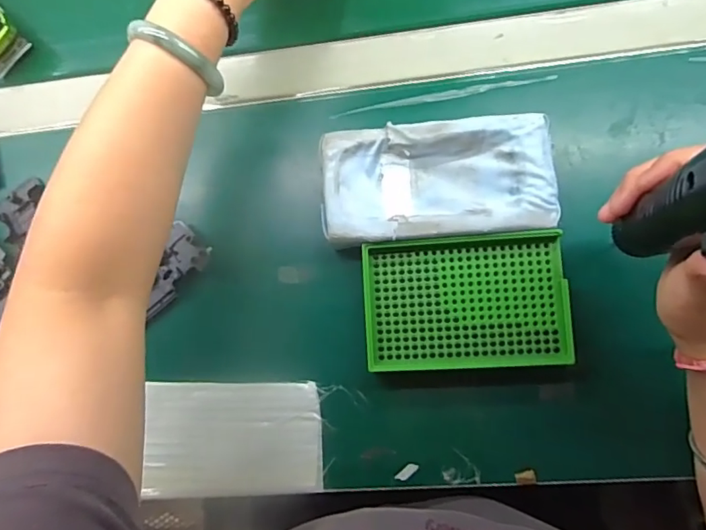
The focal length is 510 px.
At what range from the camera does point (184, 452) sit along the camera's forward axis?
39.5cm

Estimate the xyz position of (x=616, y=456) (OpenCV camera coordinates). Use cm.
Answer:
(18.4, 13.3, 35.9)

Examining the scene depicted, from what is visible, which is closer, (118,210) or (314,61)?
(118,210)

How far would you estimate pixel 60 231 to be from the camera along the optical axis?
27.4 centimetres

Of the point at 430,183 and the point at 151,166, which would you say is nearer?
the point at 151,166

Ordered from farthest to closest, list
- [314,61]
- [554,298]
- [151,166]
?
[314,61], [554,298], [151,166]

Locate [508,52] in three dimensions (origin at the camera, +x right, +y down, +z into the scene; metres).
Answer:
(0.118, -0.161, 0.390)

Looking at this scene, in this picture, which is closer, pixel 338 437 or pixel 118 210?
pixel 118 210

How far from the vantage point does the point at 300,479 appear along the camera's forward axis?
0.376 meters

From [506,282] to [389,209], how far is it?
97 mm

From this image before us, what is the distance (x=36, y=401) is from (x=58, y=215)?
0.325 feet

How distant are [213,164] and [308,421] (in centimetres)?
25.0

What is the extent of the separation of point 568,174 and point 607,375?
147 millimetres

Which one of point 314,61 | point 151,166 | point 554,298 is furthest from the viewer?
point 314,61

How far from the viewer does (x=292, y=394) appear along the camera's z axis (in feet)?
1.264

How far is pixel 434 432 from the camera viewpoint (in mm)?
374

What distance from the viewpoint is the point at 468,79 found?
399mm

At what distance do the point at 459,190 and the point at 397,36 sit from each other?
0.140m

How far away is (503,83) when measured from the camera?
389 mm

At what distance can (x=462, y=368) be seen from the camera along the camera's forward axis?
36.3cm

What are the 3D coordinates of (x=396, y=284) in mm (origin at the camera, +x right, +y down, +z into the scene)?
(31, 14, 372)

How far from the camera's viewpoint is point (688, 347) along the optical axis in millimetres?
285

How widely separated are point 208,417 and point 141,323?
0.118 metres
